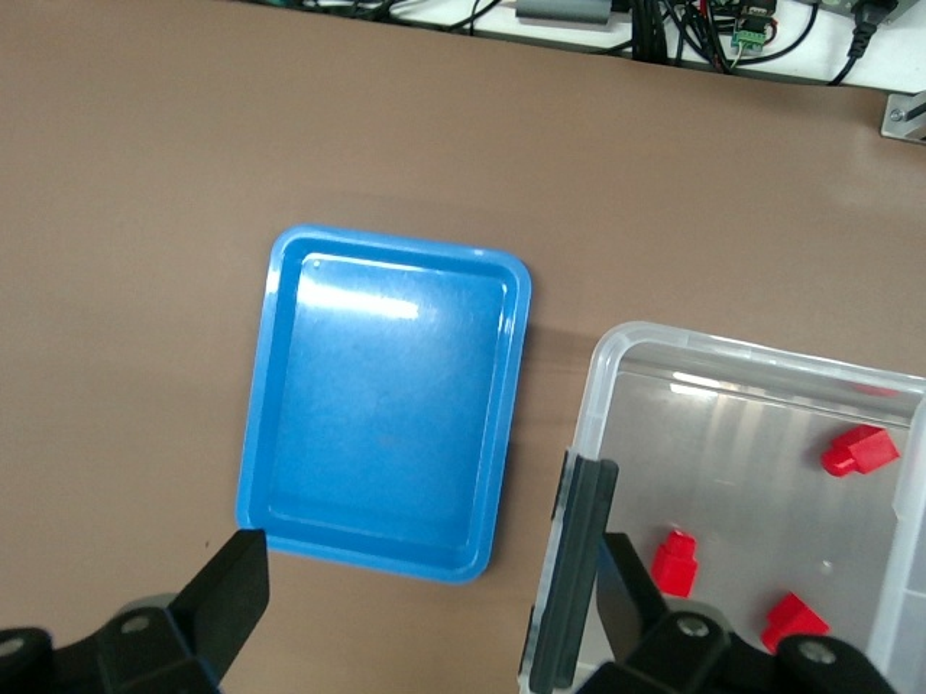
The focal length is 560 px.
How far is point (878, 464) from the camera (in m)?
0.521
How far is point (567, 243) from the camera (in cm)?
56.8
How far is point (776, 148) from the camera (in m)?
0.551
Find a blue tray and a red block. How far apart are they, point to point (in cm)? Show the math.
Blue tray: at (385, 405), depth: about 58.4 cm
Red block: at (676, 560), depth: about 52.8 cm
Gap in the image plane: about 31.6 cm
Depth gap = 58.4 - 52.8 = 5.6 cm
Distance = sqrt(gap in the image plane^2 + depth gap^2) = sqrt(31.6^2 + 5.6^2) = 32.1 cm
